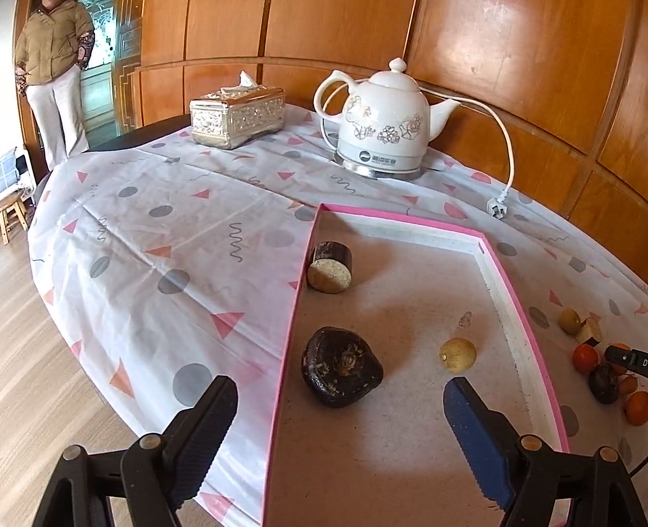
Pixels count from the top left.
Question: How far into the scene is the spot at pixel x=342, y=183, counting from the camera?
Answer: About 41.3 centimetres from the camera.

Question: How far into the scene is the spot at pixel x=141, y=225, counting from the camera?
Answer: About 30.1 centimetres from the camera.

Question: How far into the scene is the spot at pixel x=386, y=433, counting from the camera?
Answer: About 15.8 centimetres from the camera.

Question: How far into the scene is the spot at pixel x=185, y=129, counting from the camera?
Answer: About 60.4 centimetres from the camera.

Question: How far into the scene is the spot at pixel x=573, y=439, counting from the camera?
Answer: About 15.0 centimetres from the camera.

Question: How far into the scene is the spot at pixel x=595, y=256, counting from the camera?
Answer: About 37.2 centimetres from the camera.

